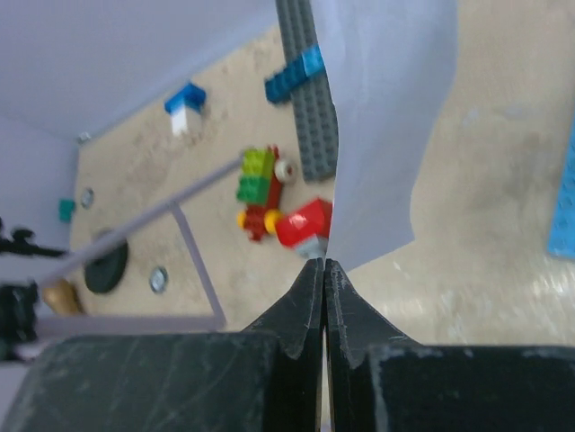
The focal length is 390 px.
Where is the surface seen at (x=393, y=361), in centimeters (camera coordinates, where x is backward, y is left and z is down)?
(-3.1, -0.9, 1.2)

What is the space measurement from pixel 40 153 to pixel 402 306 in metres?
0.843

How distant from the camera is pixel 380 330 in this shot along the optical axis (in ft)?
0.261

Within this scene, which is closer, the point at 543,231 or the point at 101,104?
the point at 543,231

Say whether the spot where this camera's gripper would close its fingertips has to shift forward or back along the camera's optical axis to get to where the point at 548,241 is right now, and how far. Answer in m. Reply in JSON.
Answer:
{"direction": "forward", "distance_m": 0.135}

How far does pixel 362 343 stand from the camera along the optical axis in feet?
0.239

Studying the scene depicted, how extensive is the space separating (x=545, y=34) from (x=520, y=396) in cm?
41.1

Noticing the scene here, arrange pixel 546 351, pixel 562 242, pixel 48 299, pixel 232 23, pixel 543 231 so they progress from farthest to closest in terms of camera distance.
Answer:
pixel 48 299 → pixel 232 23 → pixel 543 231 → pixel 562 242 → pixel 546 351

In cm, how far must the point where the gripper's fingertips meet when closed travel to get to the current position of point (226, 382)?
11.8

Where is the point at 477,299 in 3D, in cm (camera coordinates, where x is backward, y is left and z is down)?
(-32.1, -16.5, 7.2)

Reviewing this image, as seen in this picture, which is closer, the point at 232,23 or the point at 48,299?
the point at 232,23

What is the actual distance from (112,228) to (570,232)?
0.695 metres

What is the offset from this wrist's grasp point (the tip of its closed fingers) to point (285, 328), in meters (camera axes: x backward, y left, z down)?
(0.065, 0.014, -0.004)

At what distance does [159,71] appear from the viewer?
0.714 metres

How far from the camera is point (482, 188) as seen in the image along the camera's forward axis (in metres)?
0.338

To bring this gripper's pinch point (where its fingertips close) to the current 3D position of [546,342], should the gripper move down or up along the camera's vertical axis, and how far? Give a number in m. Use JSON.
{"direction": "down", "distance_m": 0.071}

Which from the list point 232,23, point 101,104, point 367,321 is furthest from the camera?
point 101,104

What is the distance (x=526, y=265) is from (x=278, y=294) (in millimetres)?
266

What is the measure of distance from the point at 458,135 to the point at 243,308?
0.318m

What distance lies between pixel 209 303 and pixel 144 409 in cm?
51.3

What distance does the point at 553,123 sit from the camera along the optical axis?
0.311 metres

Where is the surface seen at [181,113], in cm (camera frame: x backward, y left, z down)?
(-61.2, 16.0, -15.4)

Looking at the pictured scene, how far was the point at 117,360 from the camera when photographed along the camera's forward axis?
34mm

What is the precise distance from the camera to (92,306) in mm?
715

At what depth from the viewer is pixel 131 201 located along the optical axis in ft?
2.325

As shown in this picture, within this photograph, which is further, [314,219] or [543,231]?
[314,219]

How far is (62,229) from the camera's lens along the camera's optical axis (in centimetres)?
87.4
